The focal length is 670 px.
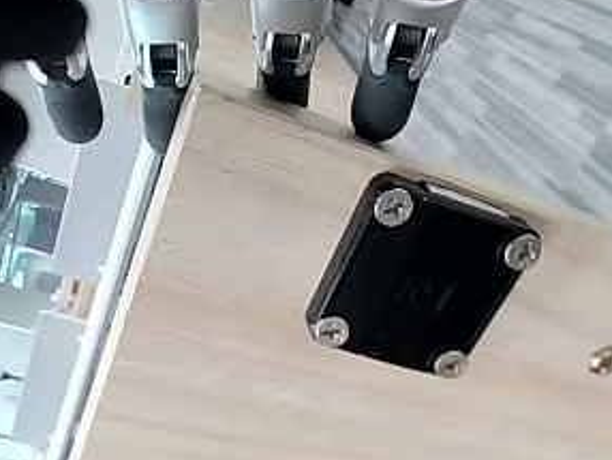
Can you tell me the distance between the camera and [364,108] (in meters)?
0.18

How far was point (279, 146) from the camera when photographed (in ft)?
0.55

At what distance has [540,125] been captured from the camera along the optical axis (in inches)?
58.06

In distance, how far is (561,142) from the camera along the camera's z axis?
55.31 inches

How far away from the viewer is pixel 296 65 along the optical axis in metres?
0.17

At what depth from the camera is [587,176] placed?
1.32 metres

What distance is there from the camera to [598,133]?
133.2 cm

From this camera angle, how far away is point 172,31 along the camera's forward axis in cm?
15.8
